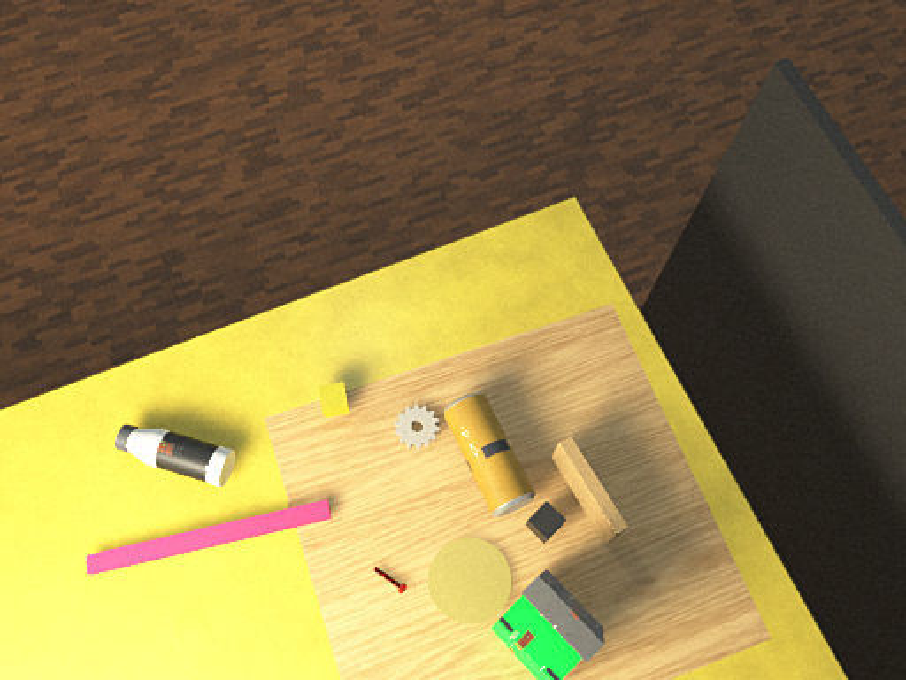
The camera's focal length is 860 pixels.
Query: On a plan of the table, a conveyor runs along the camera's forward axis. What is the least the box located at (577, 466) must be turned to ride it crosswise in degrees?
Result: 61
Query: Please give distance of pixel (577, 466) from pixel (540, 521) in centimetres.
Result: 7
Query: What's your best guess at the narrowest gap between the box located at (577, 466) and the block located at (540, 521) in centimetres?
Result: 3
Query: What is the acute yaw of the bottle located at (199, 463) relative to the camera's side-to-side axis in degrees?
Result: 16
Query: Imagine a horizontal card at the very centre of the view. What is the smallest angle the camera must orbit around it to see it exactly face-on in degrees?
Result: 23
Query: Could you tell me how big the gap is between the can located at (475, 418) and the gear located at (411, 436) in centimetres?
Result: 1
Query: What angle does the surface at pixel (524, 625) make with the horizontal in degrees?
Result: 0
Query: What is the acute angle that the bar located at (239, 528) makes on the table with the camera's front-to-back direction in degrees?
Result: 73
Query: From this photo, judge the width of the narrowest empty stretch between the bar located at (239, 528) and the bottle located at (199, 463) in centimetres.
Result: 4
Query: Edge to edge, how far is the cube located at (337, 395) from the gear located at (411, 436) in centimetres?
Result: 5
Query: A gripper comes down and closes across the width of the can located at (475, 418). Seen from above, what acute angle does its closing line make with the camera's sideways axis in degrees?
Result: 29
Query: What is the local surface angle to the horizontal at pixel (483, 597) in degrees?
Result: 0
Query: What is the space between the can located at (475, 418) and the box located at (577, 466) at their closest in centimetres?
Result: 4
